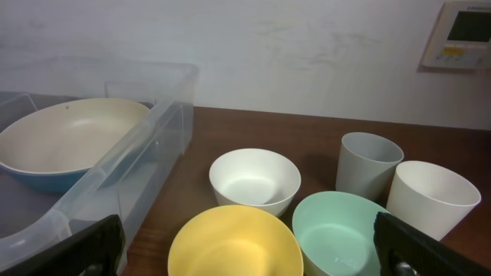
**Align with the yellow bowl located at (234, 241): left or right? Use a full sentence.**
In this image, the yellow bowl located at (234, 241) sits on the gripper's left.

**In a straight line, how far is the container located at (116, 190) from the fingertips? Use a full sentence.**
The gap between the jaw tips and the container located at (116, 190) is about 0.164 m.

**State whether the white bowl located at (255, 175) appears left or right of the gripper. Use a full sentence.**
The side of the gripper that the white bowl located at (255, 175) is on is the right.

**Which vertical adjustment, up or down in the camera picture, aims the jaws straight at the yellow bowl located at (234, 241)? Use a full sentence.**
In the wrist camera image, pointing straight at the yellow bowl located at (234, 241) requires the gripper to move down.

